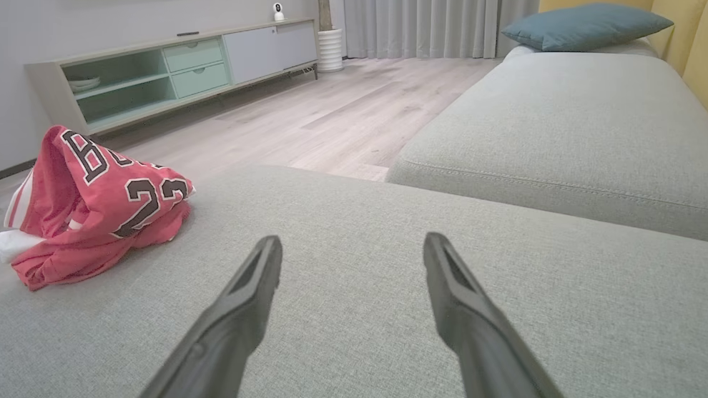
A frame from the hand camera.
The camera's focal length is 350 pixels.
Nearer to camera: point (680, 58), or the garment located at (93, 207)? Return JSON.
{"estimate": "garment located at (93, 207)"}
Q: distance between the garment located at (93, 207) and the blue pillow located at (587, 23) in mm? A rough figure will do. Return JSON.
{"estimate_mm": 1706}
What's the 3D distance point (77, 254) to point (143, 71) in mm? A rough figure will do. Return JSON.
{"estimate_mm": 2217}
